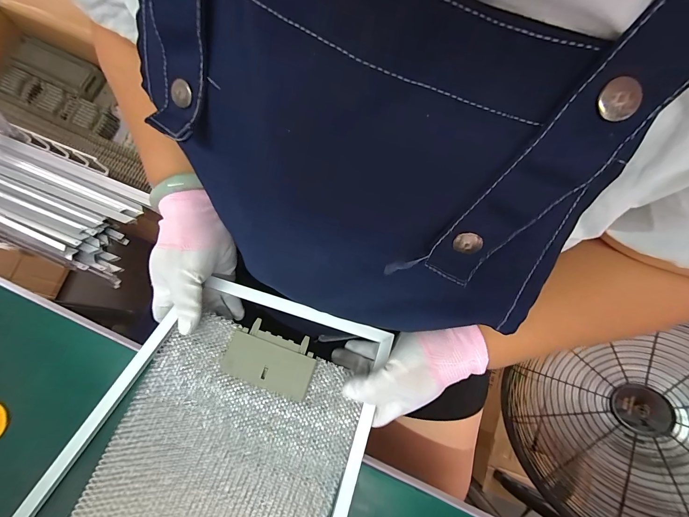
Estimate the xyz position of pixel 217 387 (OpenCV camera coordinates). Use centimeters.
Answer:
(-12.2, 12.4, 29.9)

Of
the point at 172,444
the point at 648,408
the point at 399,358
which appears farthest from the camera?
the point at 648,408

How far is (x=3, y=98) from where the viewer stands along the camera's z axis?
68.0 centimetres

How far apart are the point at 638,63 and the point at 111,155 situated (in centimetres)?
84.5

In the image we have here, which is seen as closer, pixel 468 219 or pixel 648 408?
pixel 468 219

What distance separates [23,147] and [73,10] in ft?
1.193

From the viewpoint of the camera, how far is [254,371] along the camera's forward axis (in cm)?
29.8

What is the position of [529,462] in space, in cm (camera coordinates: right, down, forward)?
(37.0, 40.9, 62.4)

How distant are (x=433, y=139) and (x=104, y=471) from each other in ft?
1.214

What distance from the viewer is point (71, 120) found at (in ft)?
2.309

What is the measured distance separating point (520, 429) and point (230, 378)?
0.648 m

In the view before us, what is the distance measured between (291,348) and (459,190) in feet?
0.735

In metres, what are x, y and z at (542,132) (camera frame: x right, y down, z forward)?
(0.077, -0.049, 0.121)

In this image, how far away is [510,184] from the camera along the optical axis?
0.136 m

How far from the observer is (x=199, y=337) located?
1.016 ft

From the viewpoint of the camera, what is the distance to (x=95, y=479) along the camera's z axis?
0.270 metres

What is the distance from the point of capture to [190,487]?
0.273 metres

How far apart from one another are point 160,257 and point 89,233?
316 millimetres

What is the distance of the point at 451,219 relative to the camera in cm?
15.7

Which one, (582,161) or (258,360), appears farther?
(258,360)

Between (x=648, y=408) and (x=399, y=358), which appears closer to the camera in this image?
(x=399, y=358)

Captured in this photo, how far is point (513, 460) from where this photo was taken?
0.755m

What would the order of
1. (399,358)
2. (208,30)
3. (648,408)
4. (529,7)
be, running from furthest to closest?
1. (648,408)
2. (399,358)
3. (208,30)
4. (529,7)
